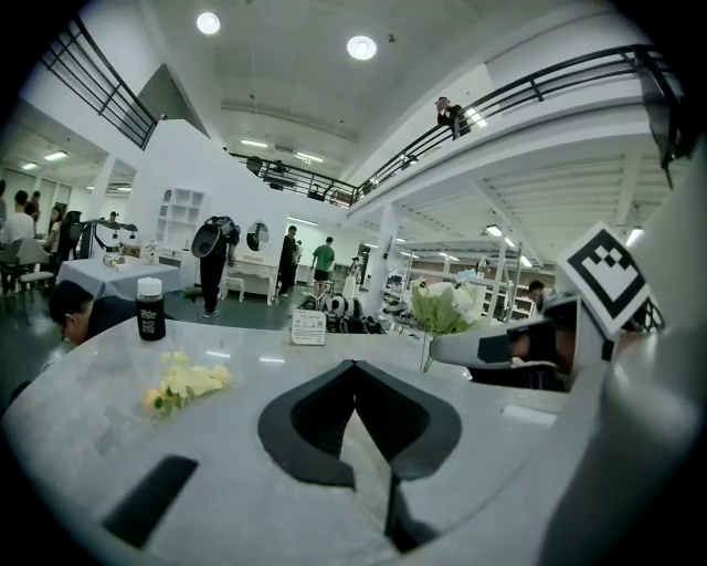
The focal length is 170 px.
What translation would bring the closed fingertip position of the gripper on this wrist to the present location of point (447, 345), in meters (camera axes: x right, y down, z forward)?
(0.074, 0.005, 0.018)

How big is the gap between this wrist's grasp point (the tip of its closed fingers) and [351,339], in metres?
0.569

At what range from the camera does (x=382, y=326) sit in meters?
2.847

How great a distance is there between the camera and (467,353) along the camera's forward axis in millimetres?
111

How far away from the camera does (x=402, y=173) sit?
2543mm

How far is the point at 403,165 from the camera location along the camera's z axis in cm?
302.6

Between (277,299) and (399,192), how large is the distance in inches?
125.96

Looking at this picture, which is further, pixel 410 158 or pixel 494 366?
pixel 410 158

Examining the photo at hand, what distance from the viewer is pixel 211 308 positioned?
182.9 centimetres

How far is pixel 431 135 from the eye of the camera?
2422 millimetres

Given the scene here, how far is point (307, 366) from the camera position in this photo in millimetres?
414

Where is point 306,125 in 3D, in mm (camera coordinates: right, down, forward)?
(-1544, -4992, 4222)

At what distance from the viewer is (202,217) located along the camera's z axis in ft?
7.786

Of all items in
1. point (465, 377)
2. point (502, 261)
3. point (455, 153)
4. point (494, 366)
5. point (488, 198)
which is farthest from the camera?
point (488, 198)

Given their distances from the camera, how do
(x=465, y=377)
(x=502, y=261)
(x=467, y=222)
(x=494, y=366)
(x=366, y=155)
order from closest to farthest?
(x=494, y=366) < (x=465, y=377) < (x=502, y=261) < (x=467, y=222) < (x=366, y=155)

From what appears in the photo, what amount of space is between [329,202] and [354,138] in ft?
8.632

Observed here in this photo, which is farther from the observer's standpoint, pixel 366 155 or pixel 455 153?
pixel 366 155

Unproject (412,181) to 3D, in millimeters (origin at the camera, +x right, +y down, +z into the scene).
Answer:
(955, -1564, 2417)

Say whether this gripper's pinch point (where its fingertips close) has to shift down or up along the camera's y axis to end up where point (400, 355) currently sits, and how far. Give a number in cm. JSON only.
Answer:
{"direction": "down", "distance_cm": 23.7}

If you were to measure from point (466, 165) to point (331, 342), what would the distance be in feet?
7.481

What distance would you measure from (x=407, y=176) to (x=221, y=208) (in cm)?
340.4

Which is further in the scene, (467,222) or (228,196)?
(467,222)

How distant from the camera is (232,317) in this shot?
6.448 feet

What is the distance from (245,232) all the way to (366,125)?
4803 mm

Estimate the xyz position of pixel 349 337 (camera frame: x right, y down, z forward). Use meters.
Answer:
(-0.017, 0.244, 0.658)

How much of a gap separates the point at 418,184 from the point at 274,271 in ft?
9.565

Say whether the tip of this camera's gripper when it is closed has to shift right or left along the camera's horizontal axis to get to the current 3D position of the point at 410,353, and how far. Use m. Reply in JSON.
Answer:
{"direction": "right", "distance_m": 0.215}
